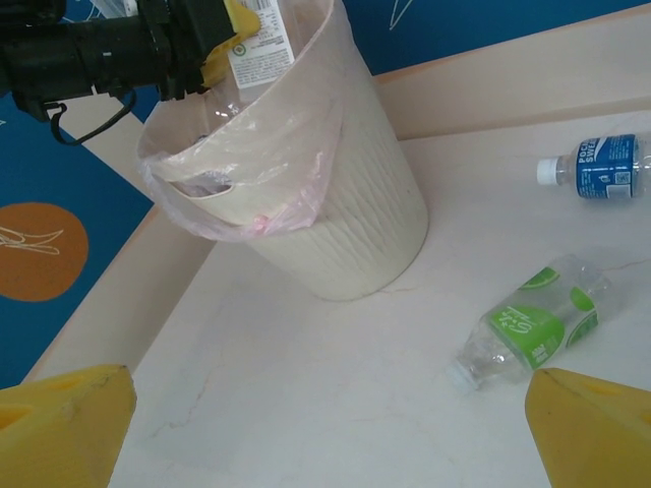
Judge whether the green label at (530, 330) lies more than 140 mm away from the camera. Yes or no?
Yes
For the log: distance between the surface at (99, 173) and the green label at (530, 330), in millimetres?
714
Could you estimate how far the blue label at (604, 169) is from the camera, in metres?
0.395
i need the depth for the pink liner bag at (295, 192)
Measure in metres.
0.374
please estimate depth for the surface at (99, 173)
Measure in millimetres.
709
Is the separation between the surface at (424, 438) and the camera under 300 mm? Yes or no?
No
